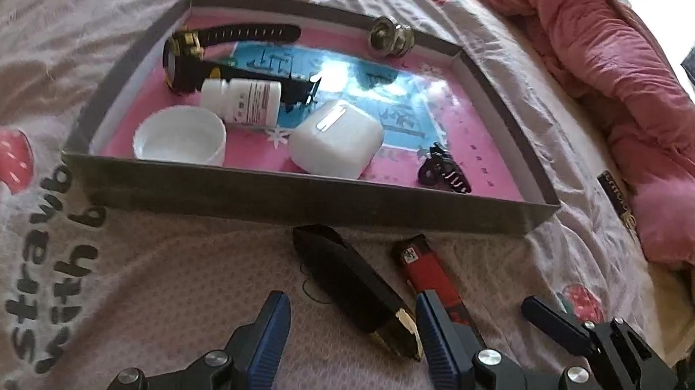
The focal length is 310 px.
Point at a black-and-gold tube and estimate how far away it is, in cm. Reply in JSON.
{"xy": [358, 286], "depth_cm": 14.1}
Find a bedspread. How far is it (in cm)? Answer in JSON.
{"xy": [105, 294], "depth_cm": 9.6}
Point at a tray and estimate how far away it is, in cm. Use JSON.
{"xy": [307, 203], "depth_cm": 14.5}
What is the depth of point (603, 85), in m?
0.43
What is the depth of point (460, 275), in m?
0.18
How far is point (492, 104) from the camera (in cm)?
26.4
